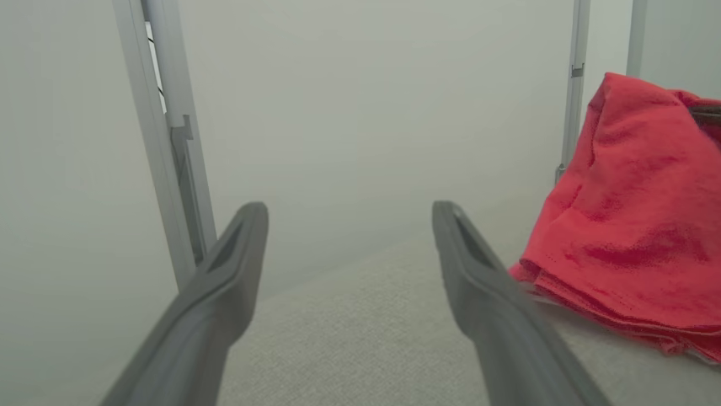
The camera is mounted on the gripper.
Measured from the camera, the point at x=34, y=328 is fifty centimetres away.
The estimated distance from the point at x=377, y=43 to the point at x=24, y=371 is sixty-nine centimetres.
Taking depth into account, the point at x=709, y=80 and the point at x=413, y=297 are ninety-three centimetres apart.
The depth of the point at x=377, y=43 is seventy-one centimetres.
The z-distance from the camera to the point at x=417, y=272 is forty centimetres.
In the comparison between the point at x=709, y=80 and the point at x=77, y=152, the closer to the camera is the point at x=77, y=152.
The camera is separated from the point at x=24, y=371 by fifty-one centimetres.
